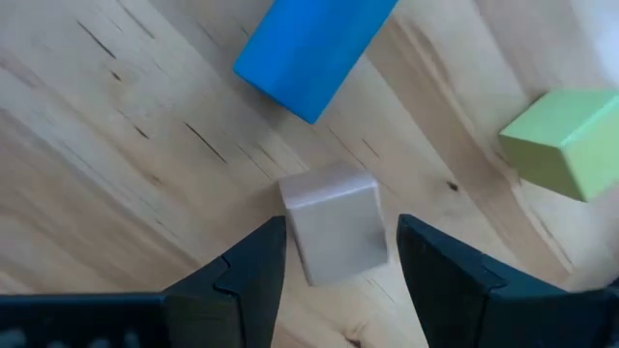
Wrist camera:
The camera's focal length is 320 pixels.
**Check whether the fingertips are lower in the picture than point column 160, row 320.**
No

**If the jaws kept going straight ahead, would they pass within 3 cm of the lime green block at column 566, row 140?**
No

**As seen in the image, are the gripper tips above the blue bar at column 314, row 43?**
No

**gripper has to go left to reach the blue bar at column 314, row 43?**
Yes

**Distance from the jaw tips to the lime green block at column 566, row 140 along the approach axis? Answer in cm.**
1 cm

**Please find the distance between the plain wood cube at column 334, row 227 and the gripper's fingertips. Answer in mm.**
12 mm

